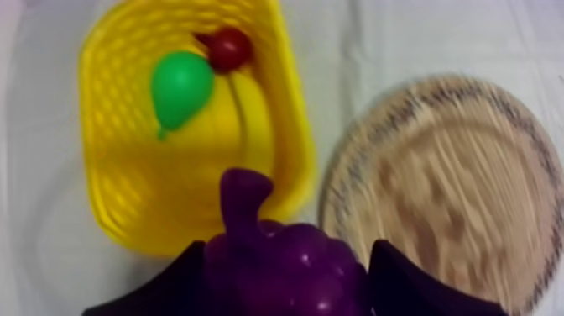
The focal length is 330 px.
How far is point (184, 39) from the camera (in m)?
0.345
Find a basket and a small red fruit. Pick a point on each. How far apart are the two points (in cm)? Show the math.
Basket: pixel (193, 185), depth ≈ 35.1 cm
Small red fruit: pixel (229, 48), depth ≈ 33.4 cm
Difference in the image plane ≈ 15.4 cm
Depth difference = 35.1 - 33.4 = 1.7 cm
Distance = sqrt(difference in the image plane^2 + depth difference^2) = sqrt(15.4^2 + 1.7^2) = 15.5 cm
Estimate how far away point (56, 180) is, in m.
0.390
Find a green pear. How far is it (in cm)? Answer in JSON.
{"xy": [180, 83], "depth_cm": 31.9}
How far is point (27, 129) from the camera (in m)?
0.404
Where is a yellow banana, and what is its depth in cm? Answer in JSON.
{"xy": [242, 118], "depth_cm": 35.4}
